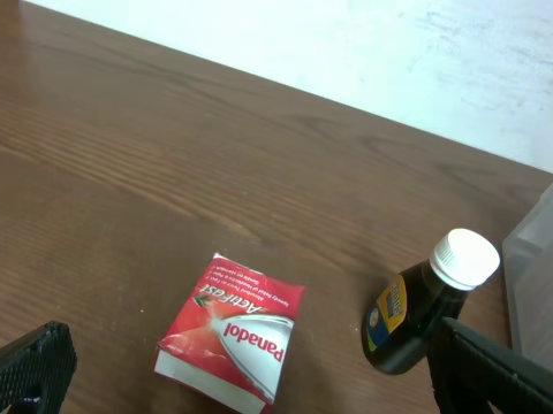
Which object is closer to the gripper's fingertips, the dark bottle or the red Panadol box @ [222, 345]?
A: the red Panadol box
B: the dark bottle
A
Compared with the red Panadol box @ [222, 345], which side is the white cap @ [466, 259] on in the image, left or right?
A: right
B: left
A
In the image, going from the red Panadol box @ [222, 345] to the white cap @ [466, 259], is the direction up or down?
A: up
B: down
A
